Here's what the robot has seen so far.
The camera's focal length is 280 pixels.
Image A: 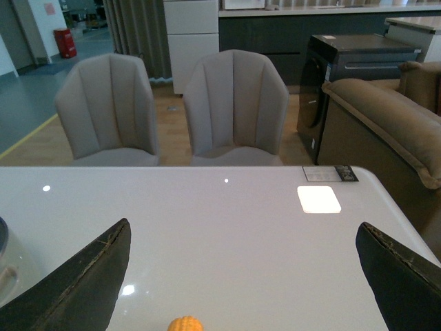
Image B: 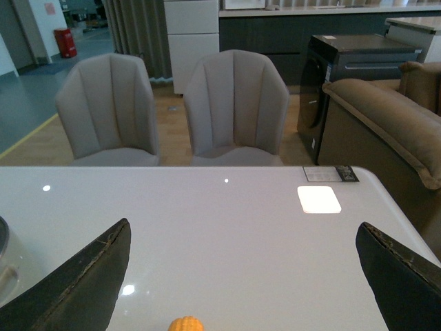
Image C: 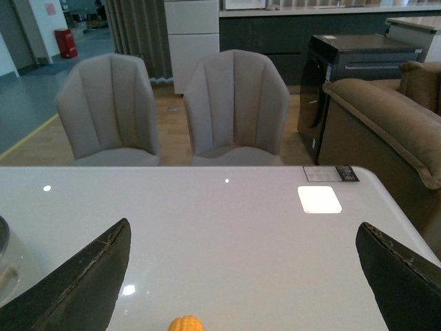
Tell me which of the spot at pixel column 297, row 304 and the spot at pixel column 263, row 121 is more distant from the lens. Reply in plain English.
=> The spot at pixel column 263, row 121 is more distant.
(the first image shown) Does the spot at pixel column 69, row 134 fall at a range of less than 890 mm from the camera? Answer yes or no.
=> No
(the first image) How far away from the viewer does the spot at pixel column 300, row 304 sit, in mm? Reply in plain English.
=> It's roughly 441 mm from the lens.
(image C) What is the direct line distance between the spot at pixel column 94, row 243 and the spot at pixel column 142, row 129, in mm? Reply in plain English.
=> Close to 1225 mm.
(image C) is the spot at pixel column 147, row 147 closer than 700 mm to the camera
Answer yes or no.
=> No
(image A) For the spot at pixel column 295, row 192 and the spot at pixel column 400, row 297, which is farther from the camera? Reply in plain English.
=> The farther one is the spot at pixel column 295, row 192.
